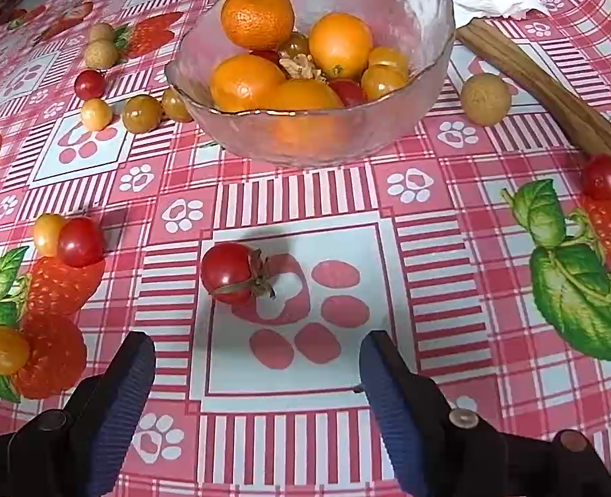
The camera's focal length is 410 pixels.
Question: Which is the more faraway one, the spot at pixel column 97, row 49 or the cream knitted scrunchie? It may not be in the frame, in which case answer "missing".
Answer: missing

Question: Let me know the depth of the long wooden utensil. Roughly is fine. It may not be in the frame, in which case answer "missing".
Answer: 15 cm

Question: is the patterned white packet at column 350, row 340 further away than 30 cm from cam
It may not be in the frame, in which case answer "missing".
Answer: missing

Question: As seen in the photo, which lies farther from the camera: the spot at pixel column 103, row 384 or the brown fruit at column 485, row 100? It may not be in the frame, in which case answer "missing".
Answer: the brown fruit at column 485, row 100

